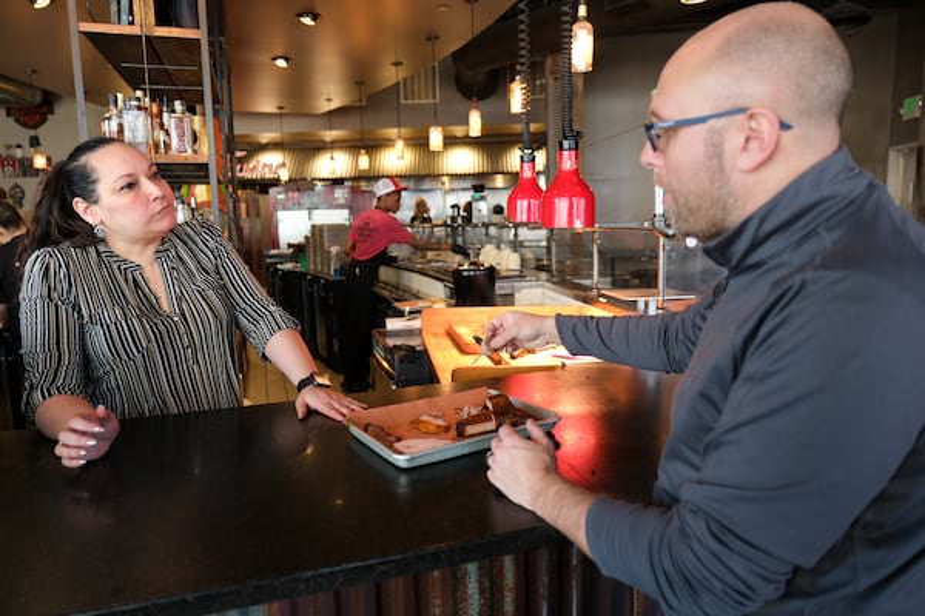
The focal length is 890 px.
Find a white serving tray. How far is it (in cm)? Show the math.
Pixel: (432, 441)
Edges: (350, 433), (557, 415)
Size in the image = √((557 − 350)² + (433 − 415)²) = 208 px
Actual size ≈ 34.4 cm
Depth = focal length × actual size ÷ size in the image = 890 × 34.4 ÷ 208 = 147.2 cm
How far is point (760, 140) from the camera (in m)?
1.080
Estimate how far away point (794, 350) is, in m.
1.005
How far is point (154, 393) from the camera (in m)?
1.820
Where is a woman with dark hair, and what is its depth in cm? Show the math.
Pixel: (137, 308)
Edges: (39, 197), (301, 416)
Size in the image = √((301 − 39)² + (416 − 197)²) = 341 px
Actual size ≈ 68.6 cm
Depth = focal length × actual size ÷ size in the image = 890 × 68.6 ÷ 341 = 179.0 cm
